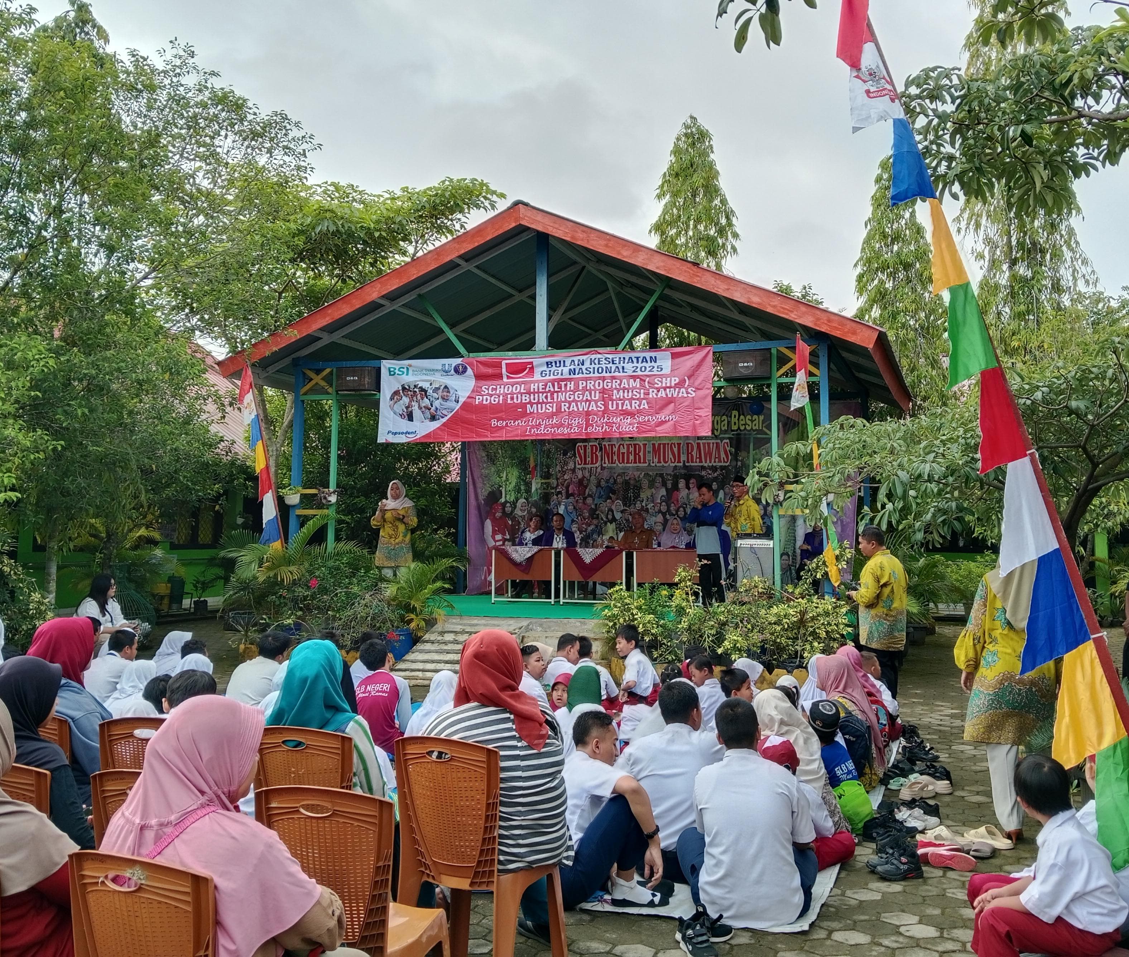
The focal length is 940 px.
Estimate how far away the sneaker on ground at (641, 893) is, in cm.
427.0
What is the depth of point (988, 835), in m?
5.11
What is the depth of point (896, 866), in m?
4.66
